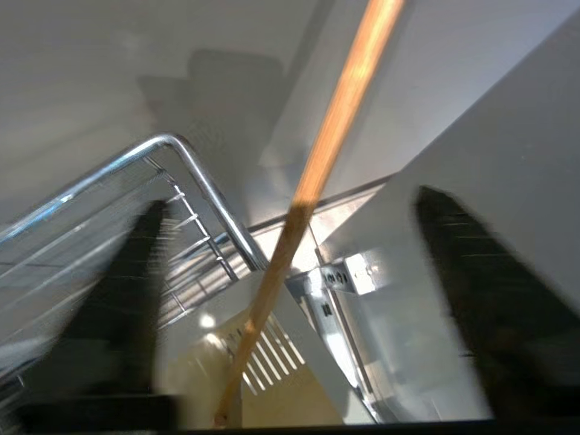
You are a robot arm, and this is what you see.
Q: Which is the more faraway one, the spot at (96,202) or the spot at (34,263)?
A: The spot at (34,263).
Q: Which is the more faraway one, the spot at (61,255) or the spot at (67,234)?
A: The spot at (61,255).
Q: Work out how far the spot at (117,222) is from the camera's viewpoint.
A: 312 millimetres.
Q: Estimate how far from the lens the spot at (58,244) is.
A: 305 millimetres.
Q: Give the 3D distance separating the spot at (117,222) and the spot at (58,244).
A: 50 millimetres.
